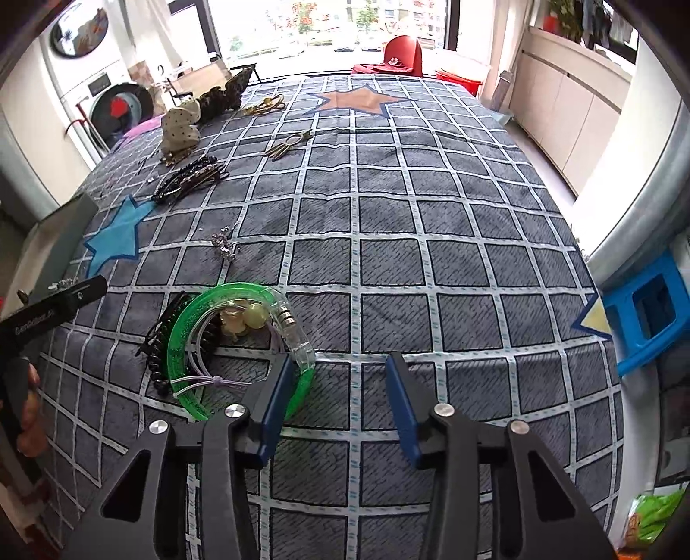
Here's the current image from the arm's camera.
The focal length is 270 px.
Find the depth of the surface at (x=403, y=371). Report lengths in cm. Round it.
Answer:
10 cm
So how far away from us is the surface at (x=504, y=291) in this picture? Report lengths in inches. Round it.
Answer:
6 in
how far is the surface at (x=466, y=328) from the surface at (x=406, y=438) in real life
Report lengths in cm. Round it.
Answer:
8 cm
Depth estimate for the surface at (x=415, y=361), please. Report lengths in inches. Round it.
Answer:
5 in
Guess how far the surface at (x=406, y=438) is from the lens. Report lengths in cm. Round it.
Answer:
7 cm
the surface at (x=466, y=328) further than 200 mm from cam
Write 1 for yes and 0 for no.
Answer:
0
